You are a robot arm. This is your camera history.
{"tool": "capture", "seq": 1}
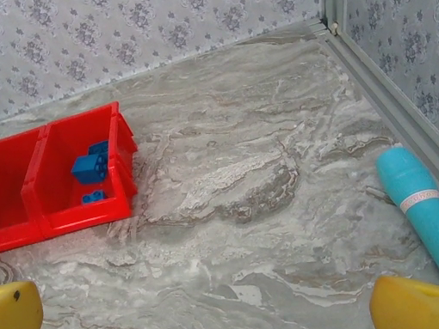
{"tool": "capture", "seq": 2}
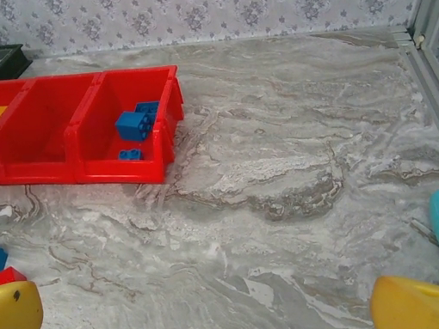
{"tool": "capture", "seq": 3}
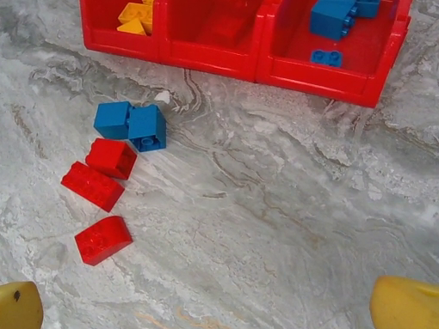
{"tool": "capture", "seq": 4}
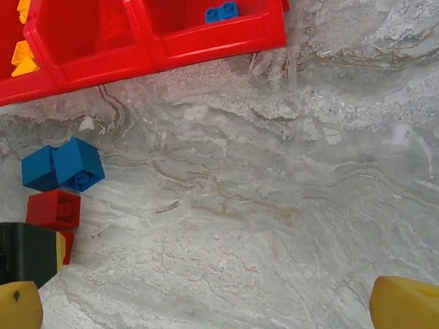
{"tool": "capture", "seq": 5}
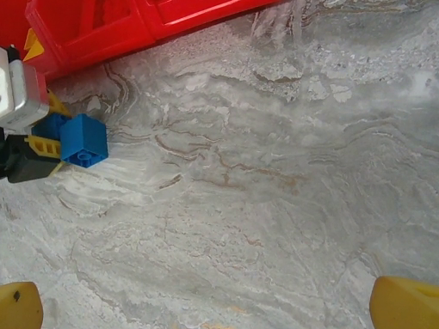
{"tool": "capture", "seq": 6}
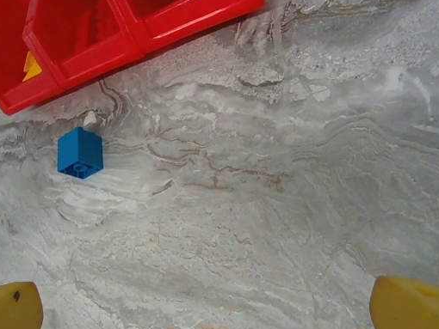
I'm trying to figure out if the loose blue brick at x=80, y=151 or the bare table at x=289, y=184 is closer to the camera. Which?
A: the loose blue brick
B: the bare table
B
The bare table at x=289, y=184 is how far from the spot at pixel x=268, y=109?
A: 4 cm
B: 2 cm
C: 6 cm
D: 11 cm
C
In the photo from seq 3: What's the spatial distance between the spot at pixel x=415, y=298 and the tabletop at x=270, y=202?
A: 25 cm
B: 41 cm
A
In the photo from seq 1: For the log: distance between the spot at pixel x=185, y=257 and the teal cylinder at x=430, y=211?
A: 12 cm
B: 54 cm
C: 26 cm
C
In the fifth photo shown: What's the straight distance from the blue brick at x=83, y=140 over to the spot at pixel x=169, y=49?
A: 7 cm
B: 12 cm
B
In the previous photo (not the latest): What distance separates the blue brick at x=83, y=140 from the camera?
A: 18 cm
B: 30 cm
B
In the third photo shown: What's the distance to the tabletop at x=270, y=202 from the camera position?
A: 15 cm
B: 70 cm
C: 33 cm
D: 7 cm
C
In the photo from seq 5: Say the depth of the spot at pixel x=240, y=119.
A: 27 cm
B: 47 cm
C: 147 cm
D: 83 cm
A
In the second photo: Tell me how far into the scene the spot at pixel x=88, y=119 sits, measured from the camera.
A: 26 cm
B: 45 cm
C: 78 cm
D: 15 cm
B
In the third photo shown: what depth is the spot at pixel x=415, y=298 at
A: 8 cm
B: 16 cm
A
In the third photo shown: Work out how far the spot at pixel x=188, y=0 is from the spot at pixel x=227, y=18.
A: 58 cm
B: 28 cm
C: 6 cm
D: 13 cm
C
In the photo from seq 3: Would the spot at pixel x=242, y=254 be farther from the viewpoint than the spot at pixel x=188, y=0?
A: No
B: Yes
A
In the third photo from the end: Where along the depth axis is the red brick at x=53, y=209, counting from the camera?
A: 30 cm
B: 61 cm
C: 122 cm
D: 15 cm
A
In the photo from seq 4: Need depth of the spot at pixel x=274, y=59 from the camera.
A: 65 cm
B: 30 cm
B
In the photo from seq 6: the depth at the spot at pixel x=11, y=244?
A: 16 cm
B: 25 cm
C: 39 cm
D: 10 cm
C
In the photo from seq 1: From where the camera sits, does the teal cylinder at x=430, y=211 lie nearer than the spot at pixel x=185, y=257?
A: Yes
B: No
A
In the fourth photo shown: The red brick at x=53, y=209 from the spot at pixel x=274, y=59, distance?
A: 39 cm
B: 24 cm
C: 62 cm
B
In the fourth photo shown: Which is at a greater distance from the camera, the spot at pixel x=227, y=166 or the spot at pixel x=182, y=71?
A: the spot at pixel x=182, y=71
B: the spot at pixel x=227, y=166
A
